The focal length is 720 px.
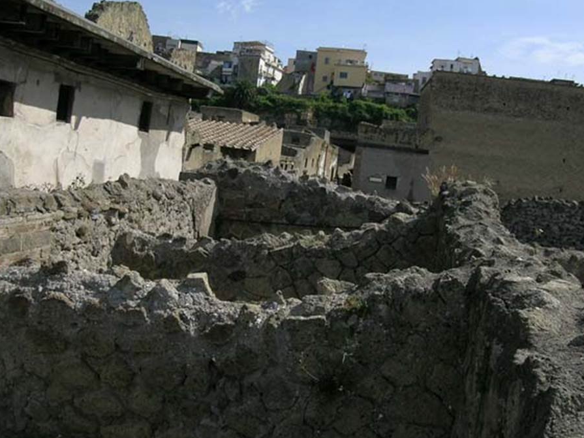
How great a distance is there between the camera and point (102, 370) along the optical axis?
12.4 feet

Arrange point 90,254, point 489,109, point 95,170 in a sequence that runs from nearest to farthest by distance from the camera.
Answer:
point 90,254 → point 95,170 → point 489,109

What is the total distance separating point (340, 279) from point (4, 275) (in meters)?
3.68

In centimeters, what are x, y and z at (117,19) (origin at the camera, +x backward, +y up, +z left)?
(-1719, 480, 419)

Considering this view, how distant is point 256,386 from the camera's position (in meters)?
3.62

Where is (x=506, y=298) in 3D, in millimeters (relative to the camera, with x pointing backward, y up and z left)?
(-3163, -352, -947)

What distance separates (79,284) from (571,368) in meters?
2.61

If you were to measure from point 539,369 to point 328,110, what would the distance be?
63.1 m

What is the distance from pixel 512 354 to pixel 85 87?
276 inches

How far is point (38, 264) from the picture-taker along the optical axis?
569 centimetres

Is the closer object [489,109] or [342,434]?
[342,434]

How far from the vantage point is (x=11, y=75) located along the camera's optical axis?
6.98 metres

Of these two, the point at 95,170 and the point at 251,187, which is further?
the point at 251,187

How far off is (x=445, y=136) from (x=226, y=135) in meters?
11.0

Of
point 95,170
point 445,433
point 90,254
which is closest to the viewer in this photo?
point 445,433

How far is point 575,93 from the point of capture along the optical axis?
2972 cm

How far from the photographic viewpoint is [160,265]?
7.03m

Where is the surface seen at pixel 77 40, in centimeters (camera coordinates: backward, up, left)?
(-747, 187, 223)

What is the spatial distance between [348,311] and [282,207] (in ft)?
23.4

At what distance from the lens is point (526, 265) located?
13.4 ft

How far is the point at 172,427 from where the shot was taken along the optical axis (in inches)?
145

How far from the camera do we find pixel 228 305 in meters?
3.76

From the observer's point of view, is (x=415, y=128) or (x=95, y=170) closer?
(x=95, y=170)
